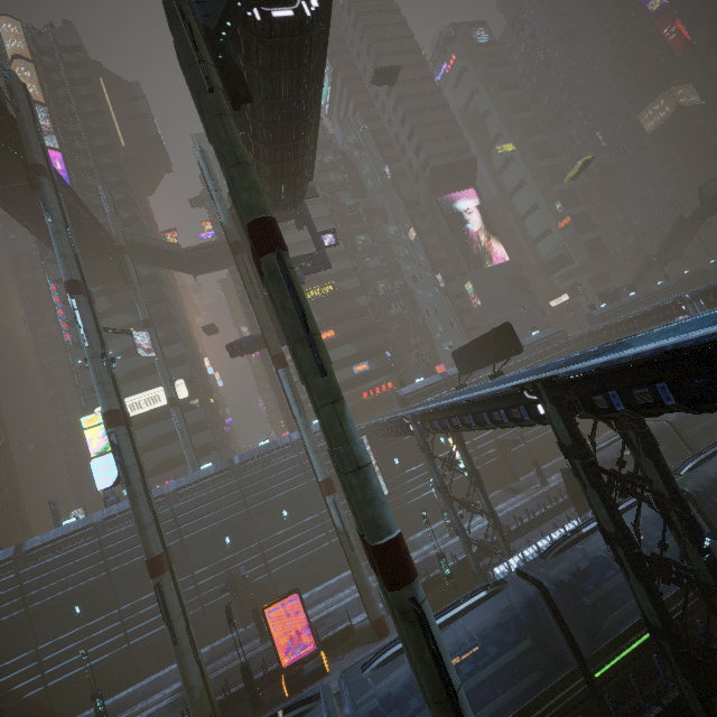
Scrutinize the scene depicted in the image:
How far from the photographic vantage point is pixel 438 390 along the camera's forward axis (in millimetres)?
40750

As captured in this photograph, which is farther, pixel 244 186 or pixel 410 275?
pixel 410 275

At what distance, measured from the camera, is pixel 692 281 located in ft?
173

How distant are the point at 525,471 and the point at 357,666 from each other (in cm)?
2767

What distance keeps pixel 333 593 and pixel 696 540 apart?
27183 mm

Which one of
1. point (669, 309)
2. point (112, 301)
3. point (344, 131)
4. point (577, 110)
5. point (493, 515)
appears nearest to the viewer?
point (493, 515)

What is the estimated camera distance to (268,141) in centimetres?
1867

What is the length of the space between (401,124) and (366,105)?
397 inches

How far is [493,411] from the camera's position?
15.8m

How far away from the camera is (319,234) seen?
97.0 feet

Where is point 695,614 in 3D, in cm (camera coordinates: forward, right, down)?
(1420, 1334, 1014)

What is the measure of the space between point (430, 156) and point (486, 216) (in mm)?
14051

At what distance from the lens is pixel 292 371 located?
48531mm

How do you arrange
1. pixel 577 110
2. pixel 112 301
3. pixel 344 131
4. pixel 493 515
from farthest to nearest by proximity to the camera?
pixel 577 110 > pixel 344 131 > pixel 112 301 > pixel 493 515

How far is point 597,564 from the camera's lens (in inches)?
623

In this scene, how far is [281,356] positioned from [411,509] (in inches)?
875

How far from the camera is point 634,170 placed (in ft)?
249

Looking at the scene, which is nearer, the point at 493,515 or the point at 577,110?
the point at 493,515

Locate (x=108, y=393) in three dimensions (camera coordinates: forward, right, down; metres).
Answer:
(22.12, -15.45, 2.18)

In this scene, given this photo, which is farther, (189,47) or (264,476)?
(264,476)

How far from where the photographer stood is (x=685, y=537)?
1180cm

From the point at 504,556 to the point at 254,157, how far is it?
29.3 m

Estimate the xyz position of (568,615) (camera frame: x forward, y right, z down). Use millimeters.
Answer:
(15750, 9229, 11296)
